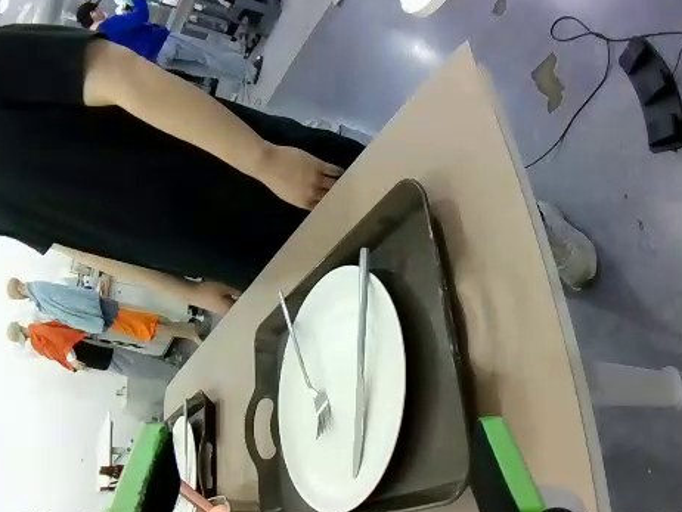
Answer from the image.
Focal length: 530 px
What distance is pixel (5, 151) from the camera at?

Approximately 66.1 cm

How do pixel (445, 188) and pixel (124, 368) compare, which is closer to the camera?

Pixel (445, 188)

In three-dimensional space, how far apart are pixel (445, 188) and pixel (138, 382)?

Approximately 481.5 cm

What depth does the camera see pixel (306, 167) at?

Approximately 72.8 cm

